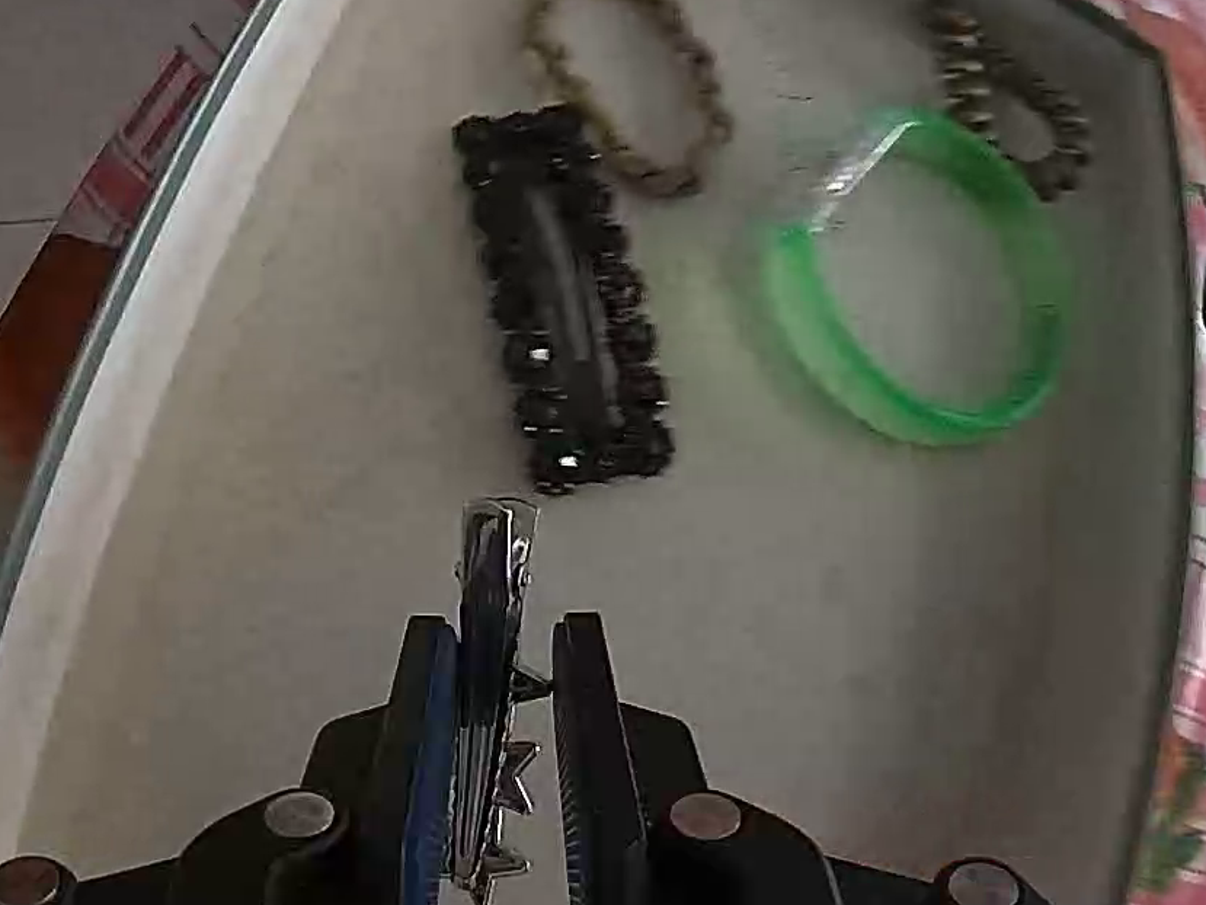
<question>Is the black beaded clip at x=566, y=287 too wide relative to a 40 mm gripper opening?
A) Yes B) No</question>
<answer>B</answer>
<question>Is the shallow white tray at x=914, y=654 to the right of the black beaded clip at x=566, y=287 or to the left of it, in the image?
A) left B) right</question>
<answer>B</answer>
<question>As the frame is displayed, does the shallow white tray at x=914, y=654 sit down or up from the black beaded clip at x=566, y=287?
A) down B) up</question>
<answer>A</answer>
